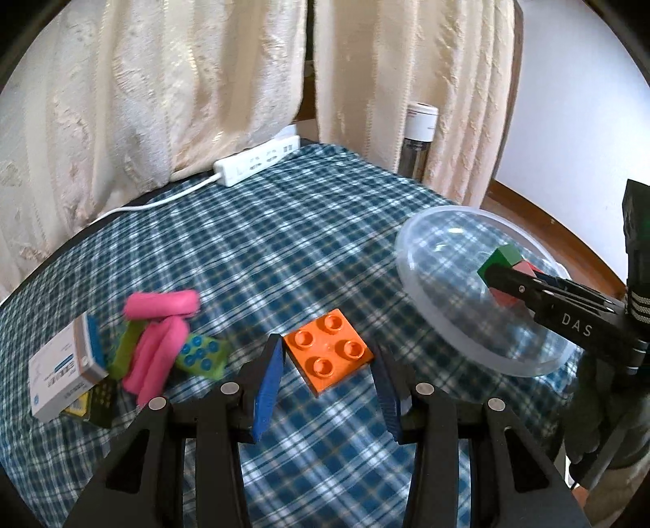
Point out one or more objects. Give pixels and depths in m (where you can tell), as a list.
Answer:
- blue checked tablecloth (264, 252): 0.262 m
- flat orange four-stud brick (328, 351): 0.111 m
- bowl (467, 304): 0.217 m
- white power strip (255, 160): 0.396 m
- white box (64, 370)

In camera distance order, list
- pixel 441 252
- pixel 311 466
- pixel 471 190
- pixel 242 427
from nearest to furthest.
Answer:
pixel 242 427 → pixel 311 466 → pixel 441 252 → pixel 471 190

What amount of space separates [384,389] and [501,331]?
177 millimetres

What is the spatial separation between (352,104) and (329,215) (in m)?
0.38

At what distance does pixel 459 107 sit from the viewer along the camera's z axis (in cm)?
74.9

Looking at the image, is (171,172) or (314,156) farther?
(314,156)

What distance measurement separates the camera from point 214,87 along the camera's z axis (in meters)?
0.34

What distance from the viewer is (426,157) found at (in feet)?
2.04

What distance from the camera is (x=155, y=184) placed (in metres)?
0.35

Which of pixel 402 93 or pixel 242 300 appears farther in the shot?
pixel 402 93

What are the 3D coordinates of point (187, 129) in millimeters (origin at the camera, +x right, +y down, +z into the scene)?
(-249, -262, 344)

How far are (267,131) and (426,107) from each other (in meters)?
0.42

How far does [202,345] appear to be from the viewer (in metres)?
0.17

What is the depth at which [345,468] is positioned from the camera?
0.12 metres

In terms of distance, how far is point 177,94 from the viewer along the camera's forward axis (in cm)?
27.0

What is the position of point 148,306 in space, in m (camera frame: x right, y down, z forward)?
(-0.143, 0.024, 0.163)

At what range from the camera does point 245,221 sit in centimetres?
30.5

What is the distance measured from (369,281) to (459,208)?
16.5cm
